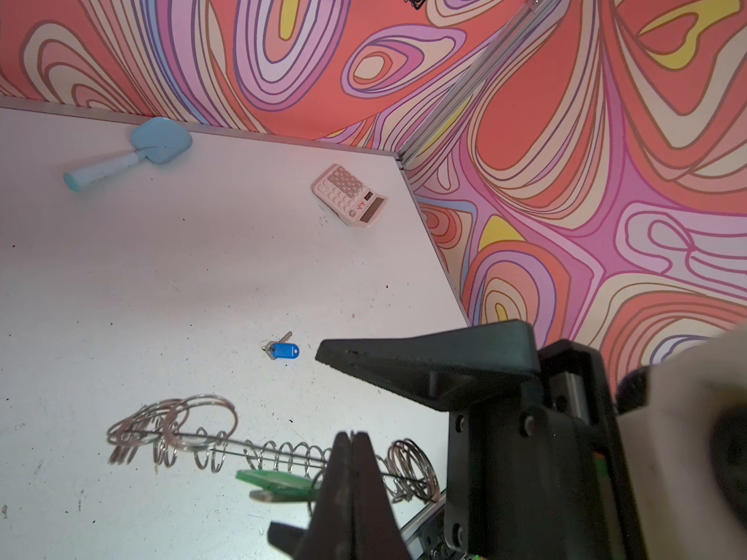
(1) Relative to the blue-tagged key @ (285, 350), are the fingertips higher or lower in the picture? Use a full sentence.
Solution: The fingertips are lower in the picture.
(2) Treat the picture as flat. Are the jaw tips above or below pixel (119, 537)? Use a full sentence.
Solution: In the picture, the jaw tips are above pixel (119, 537).
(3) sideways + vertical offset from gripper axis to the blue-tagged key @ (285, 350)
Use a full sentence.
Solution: The alignment correction needed for the blue-tagged key @ (285, 350) in gripper coordinates is 9.8 cm left and 23.4 cm down.
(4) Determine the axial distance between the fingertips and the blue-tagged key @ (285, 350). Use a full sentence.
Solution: Projected onto the approach axis, the distance from the fingertips to the blue-tagged key @ (285, 350) comes to 33.3 cm.
